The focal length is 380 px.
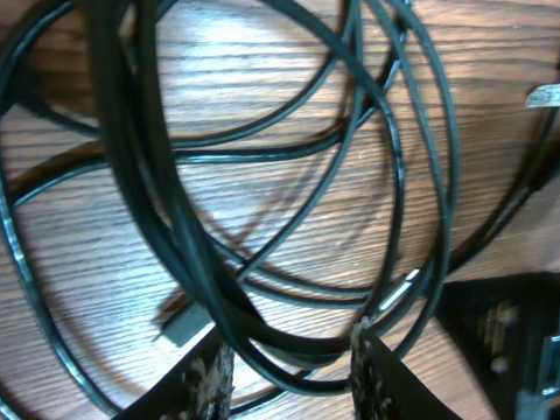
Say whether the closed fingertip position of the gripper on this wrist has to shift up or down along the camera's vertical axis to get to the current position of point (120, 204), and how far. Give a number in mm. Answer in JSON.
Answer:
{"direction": "up", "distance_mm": 36}

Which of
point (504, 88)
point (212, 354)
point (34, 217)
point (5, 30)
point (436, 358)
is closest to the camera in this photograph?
point (212, 354)

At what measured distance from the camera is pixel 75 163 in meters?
0.123

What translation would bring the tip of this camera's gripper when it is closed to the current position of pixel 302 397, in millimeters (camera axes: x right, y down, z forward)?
(9, 73, 120)

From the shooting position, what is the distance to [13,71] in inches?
4.15

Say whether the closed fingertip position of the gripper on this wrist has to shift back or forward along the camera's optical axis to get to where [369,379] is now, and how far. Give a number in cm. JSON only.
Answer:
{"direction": "back", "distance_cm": 2.0}

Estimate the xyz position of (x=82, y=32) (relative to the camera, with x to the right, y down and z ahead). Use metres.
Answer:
(-0.056, -0.050, 0.109)

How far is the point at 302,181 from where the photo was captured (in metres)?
0.154

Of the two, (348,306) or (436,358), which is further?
(436,358)

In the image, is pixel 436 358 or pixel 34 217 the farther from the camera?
pixel 436 358

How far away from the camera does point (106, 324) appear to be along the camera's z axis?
153mm

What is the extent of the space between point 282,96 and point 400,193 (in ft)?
0.233

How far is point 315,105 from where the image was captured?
0.464ft

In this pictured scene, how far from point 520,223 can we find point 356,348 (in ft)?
0.589

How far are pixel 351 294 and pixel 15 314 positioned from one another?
14.2 cm

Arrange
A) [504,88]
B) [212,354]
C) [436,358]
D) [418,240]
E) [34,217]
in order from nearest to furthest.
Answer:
[212,354]
[34,217]
[504,88]
[418,240]
[436,358]

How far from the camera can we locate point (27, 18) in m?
0.102

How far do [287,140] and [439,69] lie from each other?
6.9 cm

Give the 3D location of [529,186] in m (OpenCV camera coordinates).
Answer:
(0.138, -0.013, 0.203)

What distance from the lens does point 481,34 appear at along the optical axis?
152 millimetres

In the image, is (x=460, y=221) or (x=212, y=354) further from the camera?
(x=460, y=221)

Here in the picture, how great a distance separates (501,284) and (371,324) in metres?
0.066

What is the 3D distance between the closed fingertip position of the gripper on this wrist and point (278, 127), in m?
0.079

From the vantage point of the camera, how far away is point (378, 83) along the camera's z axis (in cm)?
14.6

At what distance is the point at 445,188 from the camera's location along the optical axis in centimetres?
18.1

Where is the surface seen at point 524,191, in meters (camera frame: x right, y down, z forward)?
(0.136, -0.010, 0.203)
